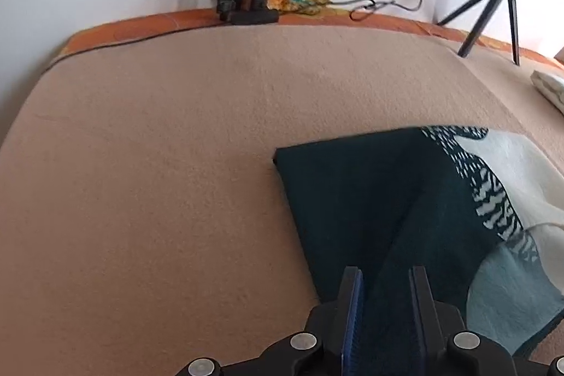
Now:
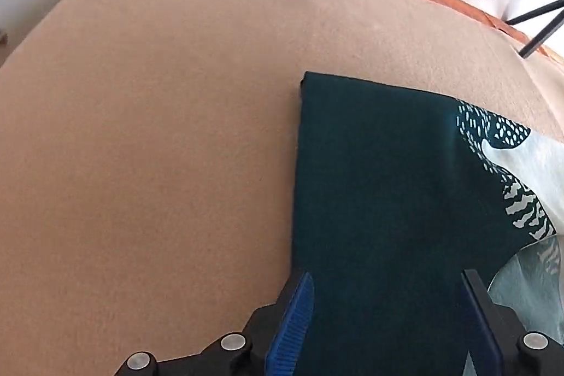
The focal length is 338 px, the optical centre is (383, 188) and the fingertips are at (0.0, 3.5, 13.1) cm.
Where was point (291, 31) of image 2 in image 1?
[245, 104]
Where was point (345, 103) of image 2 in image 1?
[321, 167]
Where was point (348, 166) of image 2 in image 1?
[342, 230]
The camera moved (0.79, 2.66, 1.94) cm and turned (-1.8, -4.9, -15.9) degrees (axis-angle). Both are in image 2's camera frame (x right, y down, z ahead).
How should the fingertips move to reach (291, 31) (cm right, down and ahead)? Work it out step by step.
Same point in image 1: (245, 104)
Lens distortion: too large to triangulate
Depth by eye ≈ 26.7 cm
Right of the camera ≈ -8.2 cm
Down from the camera ≈ -13.9 cm
From the fingertips = (right, down, depth) - fingertips = (-8.2, -13.9, 26.7) - (0.0, 3.5, 13.1) = (-8.2, -17.4, 13.6) cm
Between the fingers? no
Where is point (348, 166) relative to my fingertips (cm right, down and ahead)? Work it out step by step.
Same point in image 1: (342, 230)
Lens distortion: small
Without the rotation = (342, 230) rotated by (1.8, 4.9, 15.9) degrees = (362, 210)
Parallax in y = 210 - 166 = 44 px
Pixels from centre = 210 - 188 = 22 px
Depth = (focal length * move down - pixels from centre * move ahead) / parallax = (338 * 2.66 - 22 * 1.94) / 44 = (899.08 - 42.68) / 44 = 856.4 / 44 = 19.5 cm
Right of the camera = (x - centre x) * depth / focal length = (348 - 383) * 19.5 / 338 = -2.0 cm
Down from the camera = (y - centre y) * depth / focal length = (166 - 188) * 19.5 / 338 = -1.3 cm
From the fingertips = (right, down, depth) - fingertips = (-2.0, -1.3, 19.5) - (0.0, 3.5, 13.1) = (-2.0, -4.8, 6.4) cm
Between the fingers? no
